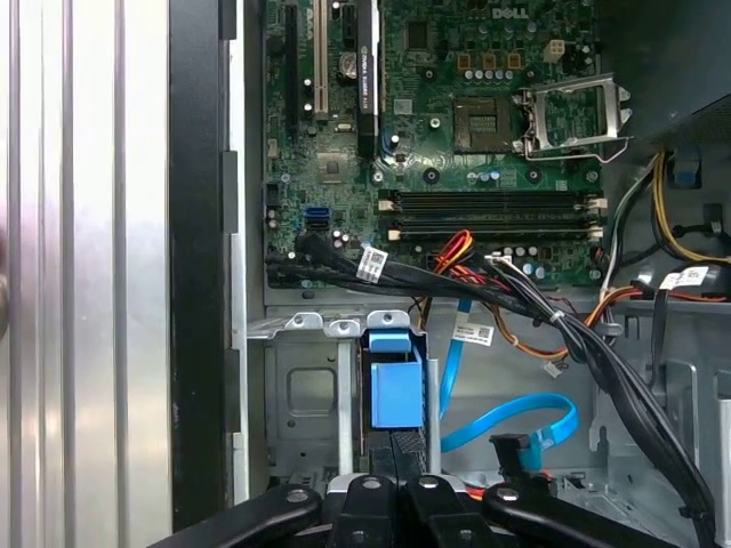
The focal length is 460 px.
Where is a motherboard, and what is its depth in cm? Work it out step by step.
Position in the image: (415, 119)
Endpoints: (267, 139), (600, 143)
Size in the image = sqrt((600 - 267)**2 + (143 - 139)**2) = 333 px
Real size ~ 23.3 cm
Depth = focal length * real size / size in the image = 460 * 23.3 / 333 = 32.2 cm
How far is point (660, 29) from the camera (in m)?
0.275
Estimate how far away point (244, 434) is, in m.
0.174
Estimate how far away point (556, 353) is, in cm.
31.9
